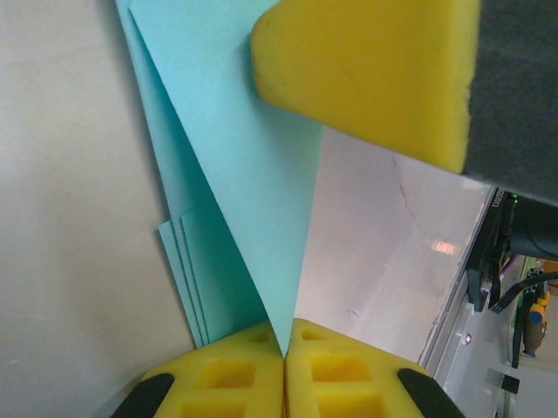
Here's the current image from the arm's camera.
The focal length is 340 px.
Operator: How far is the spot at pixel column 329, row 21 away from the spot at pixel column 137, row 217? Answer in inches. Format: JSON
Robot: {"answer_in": 1.8}
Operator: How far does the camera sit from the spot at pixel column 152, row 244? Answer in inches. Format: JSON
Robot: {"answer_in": 2.6}
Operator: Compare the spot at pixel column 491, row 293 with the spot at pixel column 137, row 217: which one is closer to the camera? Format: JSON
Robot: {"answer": "spot at pixel column 137, row 217"}
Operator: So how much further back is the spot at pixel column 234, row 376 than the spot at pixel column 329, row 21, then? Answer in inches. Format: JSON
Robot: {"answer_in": 0.9}
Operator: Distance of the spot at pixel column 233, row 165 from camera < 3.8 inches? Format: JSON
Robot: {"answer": true}
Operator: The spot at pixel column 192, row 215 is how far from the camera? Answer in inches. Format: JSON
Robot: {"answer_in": 2.8}
